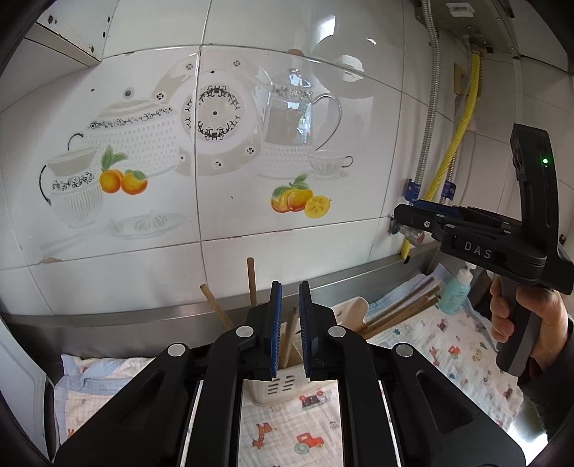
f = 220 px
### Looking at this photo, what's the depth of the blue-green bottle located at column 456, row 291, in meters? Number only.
0.437

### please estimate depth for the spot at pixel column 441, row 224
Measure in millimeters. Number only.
142

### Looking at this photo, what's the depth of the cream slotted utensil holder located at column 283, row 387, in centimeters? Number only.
24.9

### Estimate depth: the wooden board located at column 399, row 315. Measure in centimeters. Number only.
26.4

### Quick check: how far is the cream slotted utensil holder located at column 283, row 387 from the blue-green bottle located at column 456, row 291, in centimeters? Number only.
48.0

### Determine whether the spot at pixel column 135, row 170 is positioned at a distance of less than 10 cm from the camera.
no

